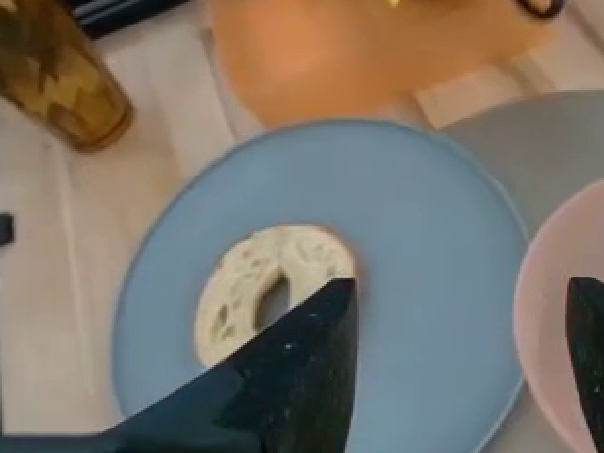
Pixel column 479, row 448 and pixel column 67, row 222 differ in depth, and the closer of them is pixel column 479, row 448.
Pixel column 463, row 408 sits 14 inches from the camera.
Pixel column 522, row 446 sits 13 inches from the camera.
